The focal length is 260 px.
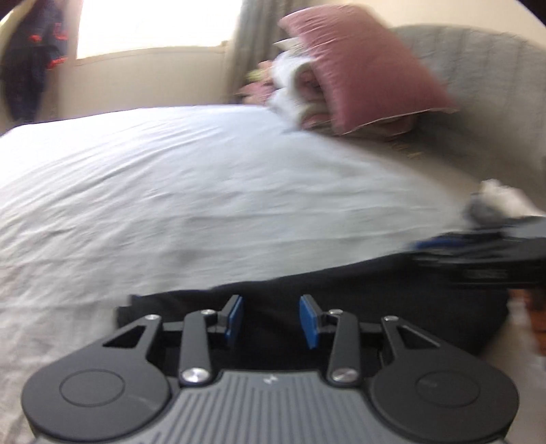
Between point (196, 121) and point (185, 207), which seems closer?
point (185, 207)

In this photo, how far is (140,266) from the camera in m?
0.20

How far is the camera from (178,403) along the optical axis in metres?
0.05

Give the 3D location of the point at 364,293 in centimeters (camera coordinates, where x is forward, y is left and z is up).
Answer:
(19.6, -7.7, -4.4)

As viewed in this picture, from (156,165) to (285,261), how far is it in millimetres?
309

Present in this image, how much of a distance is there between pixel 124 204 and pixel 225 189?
14.3 cm

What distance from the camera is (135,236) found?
0.777 feet

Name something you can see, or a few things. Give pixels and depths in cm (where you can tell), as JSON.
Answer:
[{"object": "grey padded headboard", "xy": [484, 95]}, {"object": "black garment", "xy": [375, 290], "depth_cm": 19.8}, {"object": "grey bedsheet", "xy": [204, 191], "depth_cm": 33.7}, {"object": "pink pillow", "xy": [361, 68], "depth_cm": 57.9}]

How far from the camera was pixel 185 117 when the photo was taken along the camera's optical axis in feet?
2.69

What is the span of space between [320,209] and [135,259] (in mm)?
234

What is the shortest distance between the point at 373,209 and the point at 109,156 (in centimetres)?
50.5

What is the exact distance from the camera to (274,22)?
5.287 ft

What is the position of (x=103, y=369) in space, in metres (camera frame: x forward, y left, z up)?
(0.053, 0.047, -0.036)

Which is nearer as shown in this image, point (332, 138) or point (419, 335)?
point (419, 335)

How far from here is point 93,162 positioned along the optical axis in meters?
0.40

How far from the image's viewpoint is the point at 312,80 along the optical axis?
72.3 centimetres

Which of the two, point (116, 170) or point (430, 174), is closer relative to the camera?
point (116, 170)

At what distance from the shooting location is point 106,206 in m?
0.28
